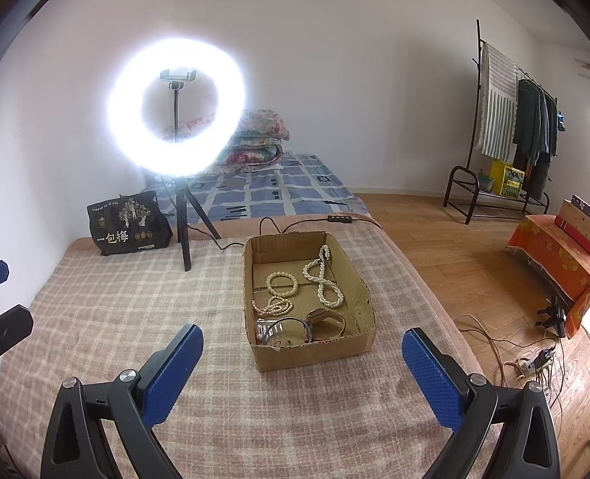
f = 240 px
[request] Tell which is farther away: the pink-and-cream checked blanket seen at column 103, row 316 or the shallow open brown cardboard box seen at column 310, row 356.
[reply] The pink-and-cream checked blanket
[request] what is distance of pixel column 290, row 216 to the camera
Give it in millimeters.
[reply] 688 mm
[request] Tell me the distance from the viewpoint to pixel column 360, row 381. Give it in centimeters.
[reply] 26.7 cm
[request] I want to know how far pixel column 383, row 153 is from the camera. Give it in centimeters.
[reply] 170.2 cm
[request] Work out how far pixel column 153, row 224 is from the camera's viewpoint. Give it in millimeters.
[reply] 522 mm
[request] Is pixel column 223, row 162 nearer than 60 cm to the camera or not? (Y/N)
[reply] N
